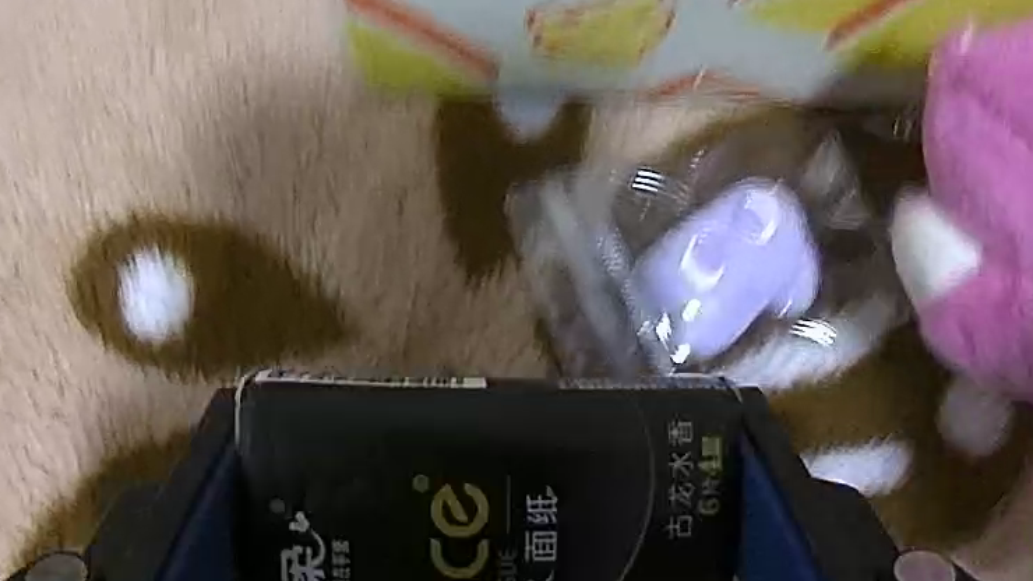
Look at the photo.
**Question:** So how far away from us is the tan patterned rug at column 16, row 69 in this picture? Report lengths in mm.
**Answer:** 201 millimeters

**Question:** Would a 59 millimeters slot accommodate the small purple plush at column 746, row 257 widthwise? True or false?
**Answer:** True

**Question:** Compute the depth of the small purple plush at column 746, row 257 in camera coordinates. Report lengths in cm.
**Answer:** 18 centimeters

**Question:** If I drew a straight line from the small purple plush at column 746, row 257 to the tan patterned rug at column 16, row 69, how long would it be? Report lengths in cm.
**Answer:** 19 centimeters

